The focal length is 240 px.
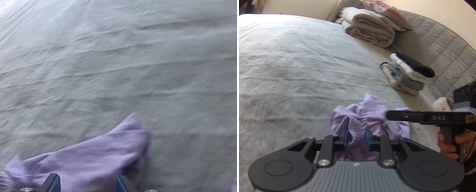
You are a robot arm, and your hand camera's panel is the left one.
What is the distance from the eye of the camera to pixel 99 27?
0.491 m

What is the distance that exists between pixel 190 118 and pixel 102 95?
0.420ft

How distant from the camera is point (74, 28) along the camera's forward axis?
0.535m

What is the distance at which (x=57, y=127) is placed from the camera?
0.306m

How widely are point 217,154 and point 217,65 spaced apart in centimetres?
13.1

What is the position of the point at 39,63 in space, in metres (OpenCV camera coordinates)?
(-0.158, -0.069, 0.471)

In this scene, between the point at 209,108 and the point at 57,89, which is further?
the point at 57,89

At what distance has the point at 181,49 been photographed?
0.337 metres

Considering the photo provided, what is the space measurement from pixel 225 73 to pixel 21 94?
0.331 metres

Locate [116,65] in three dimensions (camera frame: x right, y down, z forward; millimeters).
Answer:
(-2, -46, 364)

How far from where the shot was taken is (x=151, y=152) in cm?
23.0

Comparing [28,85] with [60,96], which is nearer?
[60,96]

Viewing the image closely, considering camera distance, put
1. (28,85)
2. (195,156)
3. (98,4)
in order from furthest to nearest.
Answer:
1. (98,4)
2. (28,85)
3. (195,156)

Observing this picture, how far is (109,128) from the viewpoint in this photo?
27.5cm

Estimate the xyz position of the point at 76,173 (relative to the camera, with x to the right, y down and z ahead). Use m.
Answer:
(-0.028, 0.053, 0.160)

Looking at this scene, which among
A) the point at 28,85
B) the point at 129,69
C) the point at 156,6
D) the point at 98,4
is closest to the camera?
the point at 129,69

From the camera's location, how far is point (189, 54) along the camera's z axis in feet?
1.063

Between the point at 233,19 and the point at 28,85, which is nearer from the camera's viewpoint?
the point at 233,19

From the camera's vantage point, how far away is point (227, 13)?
0.368 meters

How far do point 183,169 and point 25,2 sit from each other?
42.84 inches

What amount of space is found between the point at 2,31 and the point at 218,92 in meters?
0.820

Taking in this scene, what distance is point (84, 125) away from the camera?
292 millimetres
